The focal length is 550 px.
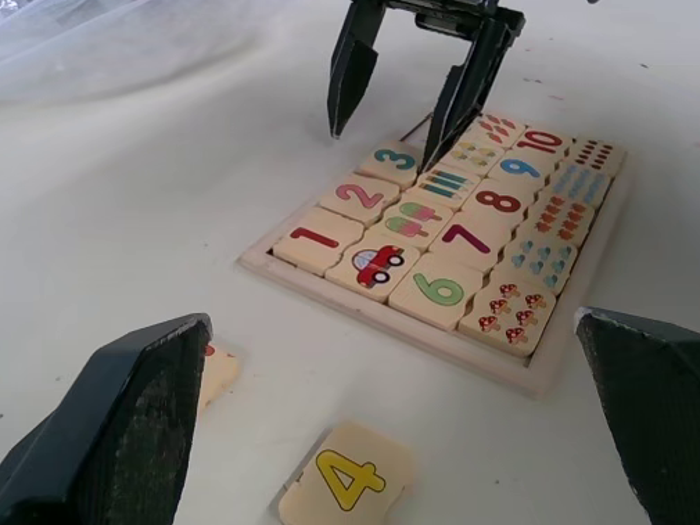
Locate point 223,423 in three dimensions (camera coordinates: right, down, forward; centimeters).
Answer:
(-3.9, 5.0, 16.7)

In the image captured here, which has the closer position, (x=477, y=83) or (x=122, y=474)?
(x=122, y=474)

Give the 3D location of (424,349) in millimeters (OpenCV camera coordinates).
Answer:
(26, 31, 193)

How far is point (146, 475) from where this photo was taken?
0.07 metres

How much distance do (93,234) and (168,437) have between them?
0.18m

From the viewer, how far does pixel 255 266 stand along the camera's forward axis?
0.22 metres

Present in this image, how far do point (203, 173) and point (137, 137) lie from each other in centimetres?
5.6

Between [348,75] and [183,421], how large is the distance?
0.815 ft

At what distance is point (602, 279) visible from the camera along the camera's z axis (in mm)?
229

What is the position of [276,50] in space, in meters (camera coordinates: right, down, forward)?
(-0.056, -0.160, 0.414)

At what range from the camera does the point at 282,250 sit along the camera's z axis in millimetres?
225

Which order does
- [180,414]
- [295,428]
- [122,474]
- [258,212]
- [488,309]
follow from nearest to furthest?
[122,474] < [180,414] < [295,428] < [488,309] < [258,212]

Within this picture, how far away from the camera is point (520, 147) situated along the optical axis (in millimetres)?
304

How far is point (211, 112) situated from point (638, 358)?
29.9 centimetres

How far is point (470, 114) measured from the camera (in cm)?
27.6

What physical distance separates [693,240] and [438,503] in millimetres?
186

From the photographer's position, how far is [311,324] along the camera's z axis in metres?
0.20

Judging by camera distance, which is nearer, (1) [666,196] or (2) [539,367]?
(2) [539,367]

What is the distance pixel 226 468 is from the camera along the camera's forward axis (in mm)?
156

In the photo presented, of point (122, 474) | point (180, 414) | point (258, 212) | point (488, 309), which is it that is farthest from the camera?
point (258, 212)

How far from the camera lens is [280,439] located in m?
0.16

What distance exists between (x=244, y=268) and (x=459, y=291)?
0.09m

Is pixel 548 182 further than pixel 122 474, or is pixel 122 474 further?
pixel 548 182
